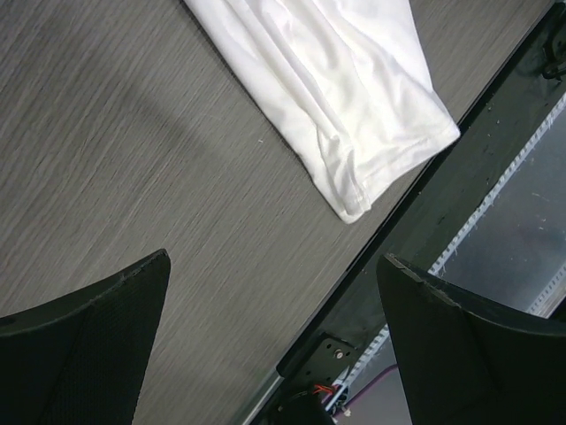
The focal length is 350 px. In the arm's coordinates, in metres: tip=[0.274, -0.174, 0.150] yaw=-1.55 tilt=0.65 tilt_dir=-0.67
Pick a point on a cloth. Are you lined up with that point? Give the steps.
Cloth: pixel (334, 70)
Where the gripper would land if lowered straight down: (198, 175)
Error right in the picture ≈ 0.107 m
Error up in the picture ≈ 0.074 m
Picture right, in the arm's axes = (cos(yaw), sin(yaw)) = (cos(-1.55), sin(-1.55)) = (0.021, -1.000)
Picture up, in the arm's axes = (-sin(yaw), cos(yaw)) = (1.000, 0.021)
Move = error right * picture right + error up * picture up = 0.107 * (0.021, -1.000) + 0.074 * (1.000, 0.021) = (0.076, -0.105) m
Target = tip + move = (0.274, -0.174) + (0.076, -0.105) = (0.350, -0.279) m
Length of the move = sqrt(0.076^2 + (-0.105)^2) = 0.130 m
Lined up (within 0.02 m)? 0.130 >= 0.02, so no
